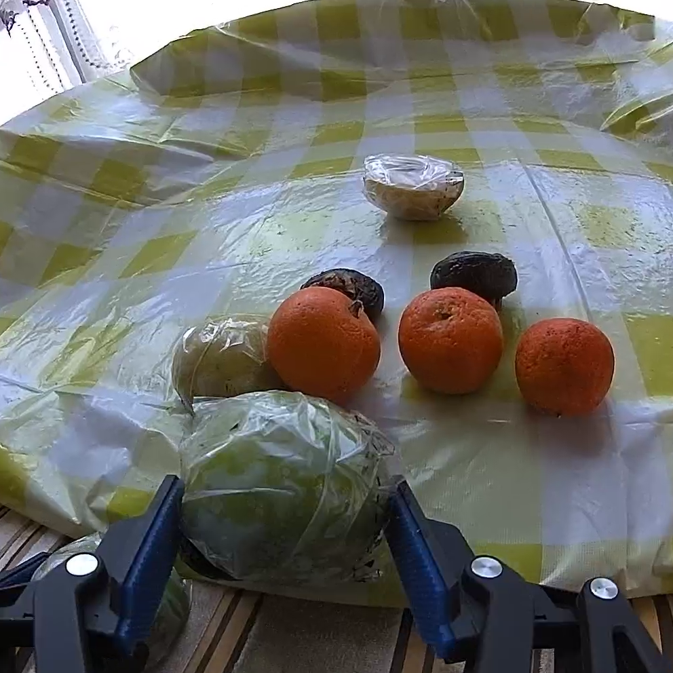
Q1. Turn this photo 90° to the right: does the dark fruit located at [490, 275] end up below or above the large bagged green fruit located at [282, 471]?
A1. below

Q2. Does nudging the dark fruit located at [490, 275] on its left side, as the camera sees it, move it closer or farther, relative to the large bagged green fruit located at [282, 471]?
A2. farther

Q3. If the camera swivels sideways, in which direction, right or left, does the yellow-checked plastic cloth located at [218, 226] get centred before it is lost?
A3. left

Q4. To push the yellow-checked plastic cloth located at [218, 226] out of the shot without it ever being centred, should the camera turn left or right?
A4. right

